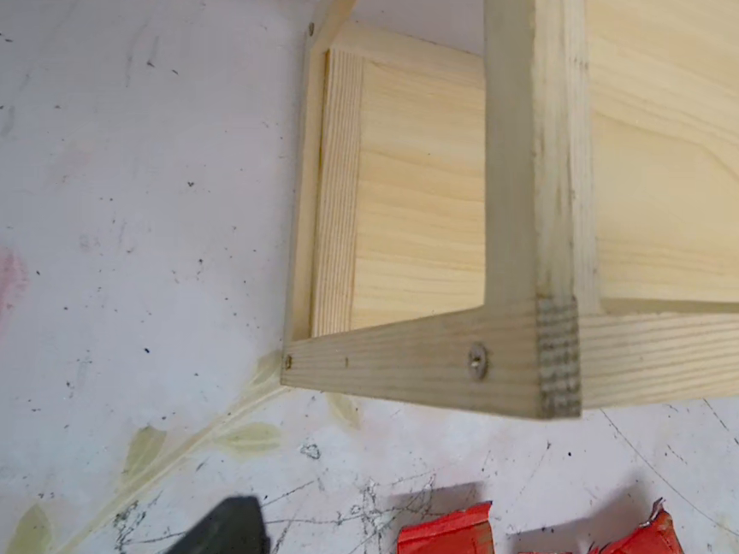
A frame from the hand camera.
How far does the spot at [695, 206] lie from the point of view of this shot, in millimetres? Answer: Around 135 mm
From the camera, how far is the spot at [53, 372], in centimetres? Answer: Around 28.7 cm
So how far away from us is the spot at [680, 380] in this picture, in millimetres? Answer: Around 124 mm
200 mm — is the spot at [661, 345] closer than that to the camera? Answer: Yes
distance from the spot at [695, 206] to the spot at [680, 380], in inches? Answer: Around 1.7 in
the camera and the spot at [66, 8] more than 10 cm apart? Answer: Yes
